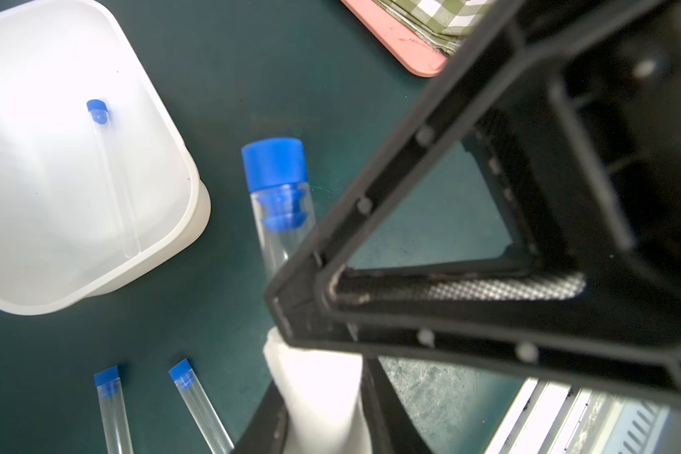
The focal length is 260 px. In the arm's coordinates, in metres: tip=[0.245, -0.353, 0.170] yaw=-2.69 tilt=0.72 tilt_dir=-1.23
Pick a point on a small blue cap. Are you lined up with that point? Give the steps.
Small blue cap: pixel (105, 376)
Where the gripper would land, going straight down: (329, 366)
Gap right in the image ≈ -0.178 m
Gap up in the image ≈ -0.040 m
Image right, in the arm's axes = (cos(yaw), sin(yaw)) = (cos(-2.69), sin(-2.69)) = (-0.900, -0.436)
Image up, in the arm's axes = (-sin(yaw), cos(yaw)) = (0.436, -0.900)
Move = gap right * image right + gap up * image up = -0.178 * (-0.900, -0.436) + (-0.040) * (0.436, -0.900) = (0.143, 0.114) m
New position = tip + move = (0.245, -0.353) + (0.143, 0.114) = (0.388, -0.239) m
Length of the move = sqrt(0.143^2 + 0.114^2) = 0.183 m
Lined up (within 0.02 m)? 0.183 >= 0.02, so no
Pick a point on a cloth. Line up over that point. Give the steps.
Cloth: pixel (443, 21)
Where the gripper would land, going straight down: (329, 366)
Gap right in the image ≈ 0.158 m
Gap up in the image ≈ 0.331 m
Image right, in the arm's axes = (cos(yaw), sin(yaw)) = (cos(-2.69), sin(-2.69)) = (-0.900, -0.436)
Image up, in the arm's axes = (-sin(yaw), cos(yaw)) = (0.436, -0.900)
Move = gap right * image right + gap up * image up = 0.158 * (-0.900, -0.436) + 0.331 * (0.436, -0.900) = (0.002, -0.367) m
New position = tip + move = (0.245, -0.353) + (0.002, -0.367) = (0.247, -0.720) m
Length of the move = sqrt(0.002^2 + (-0.367)^2) = 0.367 m
Already lined up (within 0.02 m)? 0.367 >= 0.02, so no
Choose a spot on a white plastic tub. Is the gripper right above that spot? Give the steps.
White plastic tub: pixel (52, 56)
Where the gripper would land, going straight down: (329, 366)
Gap right in the image ≈ -0.266 m
Gap up in the image ≈ 0.240 m
Image right, in the arm's axes = (cos(yaw), sin(yaw)) = (cos(-2.69), sin(-2.69)) = (-0.900, -0.436)
Image up, in the arm's axes = (-sin(yaw), cos(yaw)) = (0.436, -0.900)
Move = gap right * image right + gap up * image up = -0.266 * (-0.900, -0.436) + 0.240 * (0.436, -0.900) = (0.344, -0.100) m
New position = tip + move = (0.245, -0.353) + (0.344, -0.100) = (0.589, -0.453) m
Length of the move = sqrt(0.344^2 + (-0.100)^2) = 0.358 m
Lined up (within 0.02 m)? 0.358 >= 0.02, so no
